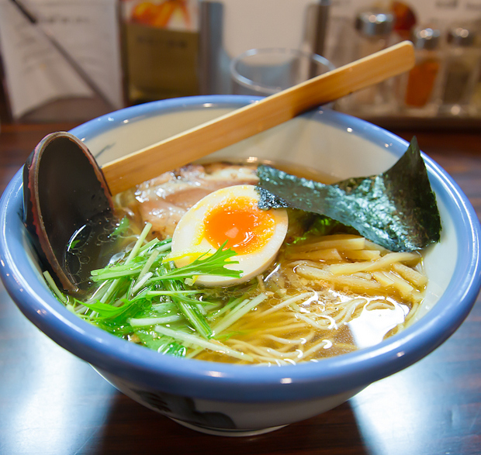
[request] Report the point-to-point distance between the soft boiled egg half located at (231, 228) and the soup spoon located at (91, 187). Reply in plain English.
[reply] The 3D distance between the soft boiled egg half located at (231, 228) and the soup spoon located at (91, 187) comes to 65 millimeters.
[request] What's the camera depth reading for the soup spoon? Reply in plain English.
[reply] The scene depth at the soup spoon is 305 millimeters.
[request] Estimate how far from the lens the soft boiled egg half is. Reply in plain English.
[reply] The camera sees the soft boiled egg half at a depth of 309 millimeters.
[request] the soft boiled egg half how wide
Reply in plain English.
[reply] The soft boiled egg half measures 43 millimeters across.
